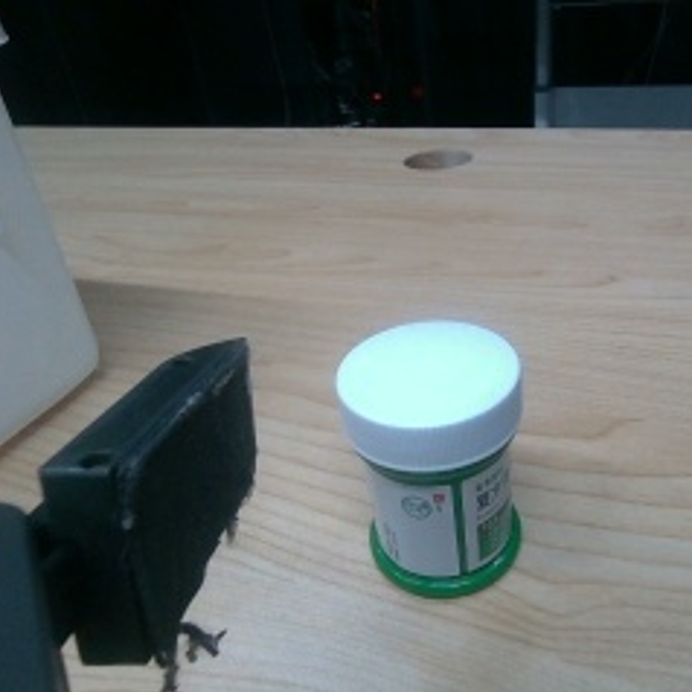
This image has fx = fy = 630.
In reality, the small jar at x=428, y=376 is 3 centimetres wide.
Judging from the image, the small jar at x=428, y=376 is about 6 centimetres long.
